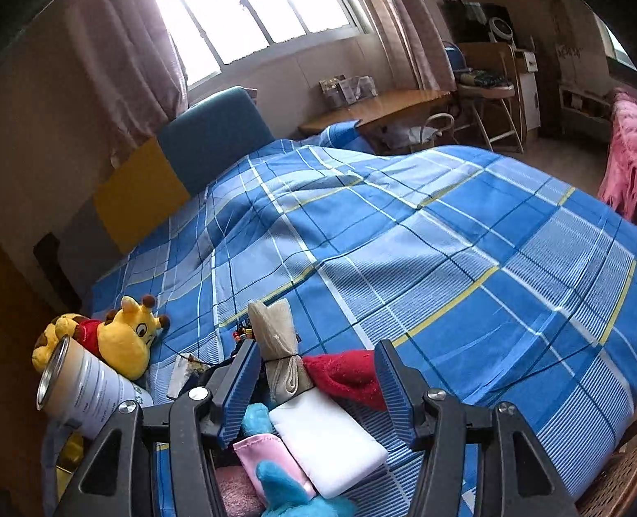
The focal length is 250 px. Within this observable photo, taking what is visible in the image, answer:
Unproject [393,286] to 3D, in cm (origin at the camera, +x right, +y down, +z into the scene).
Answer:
(8.6, 3.1, 27.7)

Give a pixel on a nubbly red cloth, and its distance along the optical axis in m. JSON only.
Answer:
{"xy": [347, 376], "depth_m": 0.186}

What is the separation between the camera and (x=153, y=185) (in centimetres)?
76.2

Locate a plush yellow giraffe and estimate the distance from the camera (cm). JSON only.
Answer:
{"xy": [125, 335], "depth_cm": 29.1}

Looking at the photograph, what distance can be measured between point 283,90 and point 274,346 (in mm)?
1226

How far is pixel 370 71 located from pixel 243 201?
1173 millimetres

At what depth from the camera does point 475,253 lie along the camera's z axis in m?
0.26

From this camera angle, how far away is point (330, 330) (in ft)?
0.88

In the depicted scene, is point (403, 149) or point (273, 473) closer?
point (273, 473)

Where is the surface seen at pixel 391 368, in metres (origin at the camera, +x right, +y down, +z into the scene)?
(0.028, 0.042, 0.088)

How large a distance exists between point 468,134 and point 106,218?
1.95 m

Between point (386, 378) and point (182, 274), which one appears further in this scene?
point (182, 274)

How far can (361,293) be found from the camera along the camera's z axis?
29.1 cm

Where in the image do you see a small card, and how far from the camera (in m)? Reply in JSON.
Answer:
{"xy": [180, 374], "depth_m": 0.206}

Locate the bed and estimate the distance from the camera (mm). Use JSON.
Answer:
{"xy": [446, 253], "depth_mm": 275}

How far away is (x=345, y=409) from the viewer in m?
0.20

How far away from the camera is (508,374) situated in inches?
5.86

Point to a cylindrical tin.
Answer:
(81, 391)

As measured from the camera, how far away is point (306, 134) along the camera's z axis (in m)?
1.04

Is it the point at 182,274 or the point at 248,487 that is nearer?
the point at 248,487

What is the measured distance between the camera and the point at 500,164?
35.3 centimetres

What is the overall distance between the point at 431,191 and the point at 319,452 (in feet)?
1.26

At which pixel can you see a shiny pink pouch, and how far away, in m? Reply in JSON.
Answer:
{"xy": [261, 455], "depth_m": 0.135}
